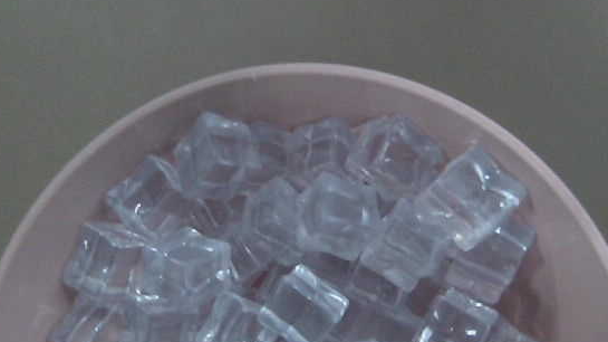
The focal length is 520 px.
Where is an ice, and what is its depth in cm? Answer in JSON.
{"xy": [472, 197], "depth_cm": 17.1}
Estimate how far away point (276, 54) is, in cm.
26.2
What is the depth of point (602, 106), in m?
0.24
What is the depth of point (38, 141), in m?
0.27
